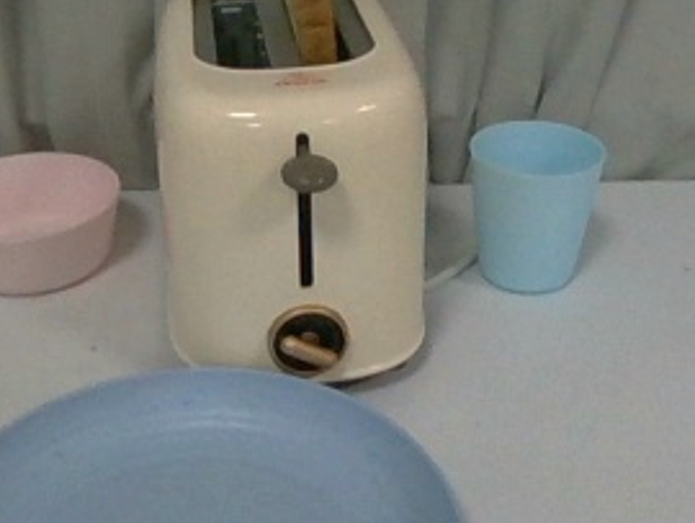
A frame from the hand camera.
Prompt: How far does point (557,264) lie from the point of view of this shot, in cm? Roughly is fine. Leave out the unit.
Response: 60

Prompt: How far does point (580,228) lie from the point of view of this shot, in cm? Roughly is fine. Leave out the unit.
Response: 60

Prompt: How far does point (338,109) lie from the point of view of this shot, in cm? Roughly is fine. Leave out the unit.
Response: 46

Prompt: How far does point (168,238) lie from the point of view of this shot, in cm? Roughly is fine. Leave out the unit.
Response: 51

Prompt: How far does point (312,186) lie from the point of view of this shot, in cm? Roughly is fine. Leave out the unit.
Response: 45

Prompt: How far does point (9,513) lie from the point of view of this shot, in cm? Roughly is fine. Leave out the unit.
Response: 44

